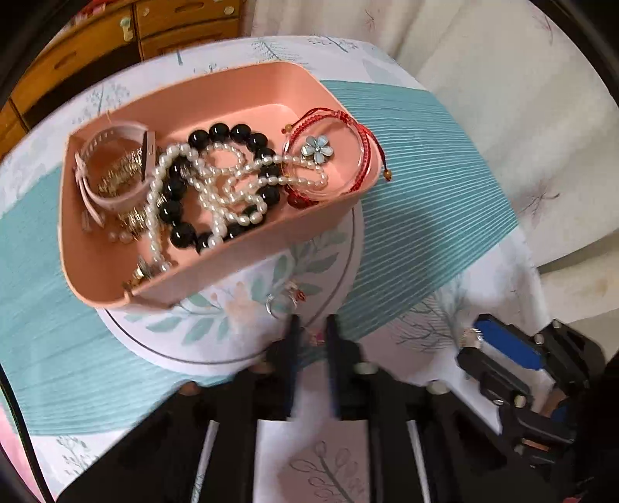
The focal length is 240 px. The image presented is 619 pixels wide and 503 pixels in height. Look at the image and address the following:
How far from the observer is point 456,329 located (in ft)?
0.516

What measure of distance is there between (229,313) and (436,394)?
109 millimetres

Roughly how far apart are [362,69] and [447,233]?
9.34 inches

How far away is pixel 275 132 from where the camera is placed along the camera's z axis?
0.165 meters

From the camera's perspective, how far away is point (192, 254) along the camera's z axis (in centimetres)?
12.6

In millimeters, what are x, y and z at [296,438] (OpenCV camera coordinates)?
(-7, 105, 114)

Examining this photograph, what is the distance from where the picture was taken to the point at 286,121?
17.1 cm

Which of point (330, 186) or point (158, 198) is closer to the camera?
point (158, 198)

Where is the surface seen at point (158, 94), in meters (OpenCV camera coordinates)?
(-0.100, -0.112, 0.105)

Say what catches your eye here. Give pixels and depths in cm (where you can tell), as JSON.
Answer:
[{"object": "red stone", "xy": [299, 296], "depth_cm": 13.8}, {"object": "pink tray", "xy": [96, 247]}, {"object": "red cord bracelet", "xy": [336, 120]}, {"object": "round white plate", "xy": [217, 332], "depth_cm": 12.2}, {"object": "pink stone", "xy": [317, 337], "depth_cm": 13.3}]

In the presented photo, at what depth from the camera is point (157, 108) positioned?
0.115 m

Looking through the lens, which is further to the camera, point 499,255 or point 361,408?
point 499,255

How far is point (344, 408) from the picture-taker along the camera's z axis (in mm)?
69

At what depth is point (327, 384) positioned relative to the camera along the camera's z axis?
0.417 feet

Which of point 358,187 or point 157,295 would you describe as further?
point 358,187

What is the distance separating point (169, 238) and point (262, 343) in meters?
0.082

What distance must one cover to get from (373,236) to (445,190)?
10.7 centimetres

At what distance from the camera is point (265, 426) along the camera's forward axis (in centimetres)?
11.2
